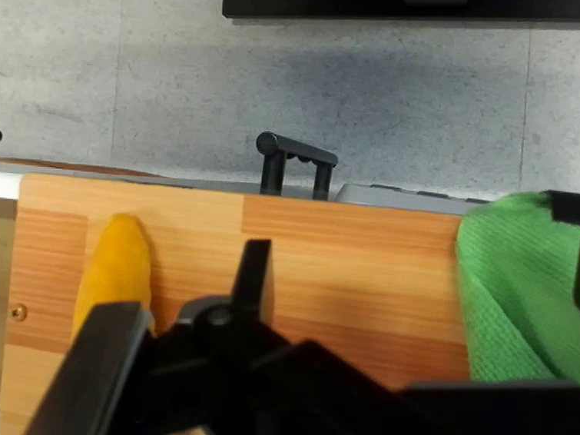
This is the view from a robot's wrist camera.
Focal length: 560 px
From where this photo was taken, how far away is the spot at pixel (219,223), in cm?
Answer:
23.1
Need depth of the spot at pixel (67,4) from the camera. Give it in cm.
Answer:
90.8
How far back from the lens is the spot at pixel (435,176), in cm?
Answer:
76.9
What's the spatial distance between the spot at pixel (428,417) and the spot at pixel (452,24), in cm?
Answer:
76.4
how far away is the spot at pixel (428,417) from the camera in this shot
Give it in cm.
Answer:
7.7
